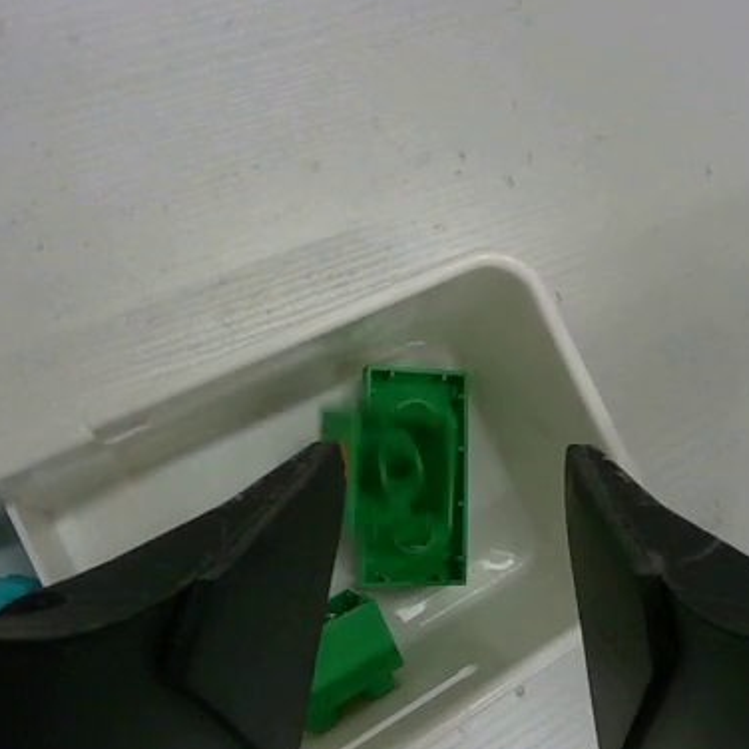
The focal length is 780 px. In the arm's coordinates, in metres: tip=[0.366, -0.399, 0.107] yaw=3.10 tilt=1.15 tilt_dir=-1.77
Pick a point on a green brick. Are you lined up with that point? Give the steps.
Green brick: at (409, 475)
Spot straight below the gripper: (380, 495)
Error right in the image ≈ 0.009 m
Error up in the image ≈ 0.005 m
Image right, in the arm's axes = (cos(yaw), sin(yaw)) = (cos(3.10), sin(3.10)) = (-0.999, 0.042)
Image up, in the arm's axes = (-sin(yaw), cos(yaw)) = (-0.042, -0.999)
Move = error right * image right + error up * image up = 0.009 * (-0.999, 0.042) + 0.005 * (-0.042, -0.999) = (-0.009, -0.005) m
New position = tip + move = (0.366, -0.399) + (-0.009, -0.005) = (0.357, -0.404) m
Distance to move = sqrt((-0.009)^2 + (-0.005)^2) = 0.010 m
Lined up (within 0.02 m)? 0.010 < 0.02, so yes
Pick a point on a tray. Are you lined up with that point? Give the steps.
Tray: at (538, 315)
Spot straight below the gripper: (380, 495)
Error right in the image ≈ 0.031 m
Error up in the image ≈ 0.043 m
Image right, in the arm's axes = (cos(yaw), sin(yaw)) = (cos(3.10), sin(3.10)) = (-0.999, 0.042)
Image up, in the arm's axes = (-sin(yaw), cos(yaw)) = (-0.042, -0.999)
Move = error right * image right + error up * image up = 0.031 * (-0.999, 0.042) + 0.043 * (-0.042, -0.999) = (-0.033, -0.042) m
New position = tip + move = (0.366, -0.399) + (-0.033, -0.042) = (0.333, -0.441) m
Distance to move = sqrt((-0.033)^2 + (-0.042)^2) = 0.053 m
Lined up (within 0.02 m)? 0.053 >= 0.02, so no
